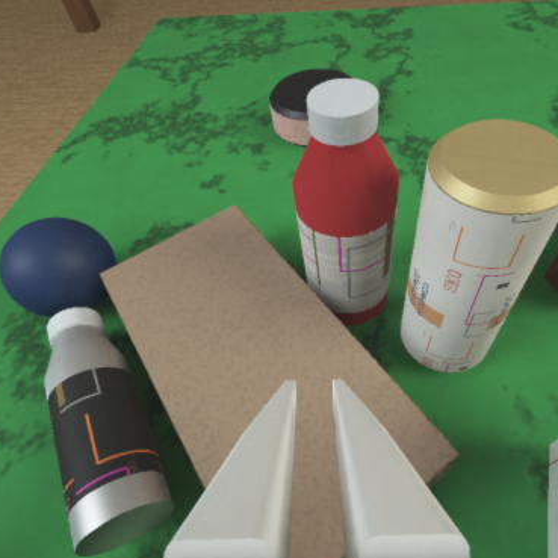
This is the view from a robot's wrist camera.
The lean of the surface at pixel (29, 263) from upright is 54 deg.
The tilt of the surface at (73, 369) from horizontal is 4 deg.
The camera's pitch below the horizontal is 51 deg.
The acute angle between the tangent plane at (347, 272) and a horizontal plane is 90 deg.
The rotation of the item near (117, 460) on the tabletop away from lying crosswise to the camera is 63 deg.
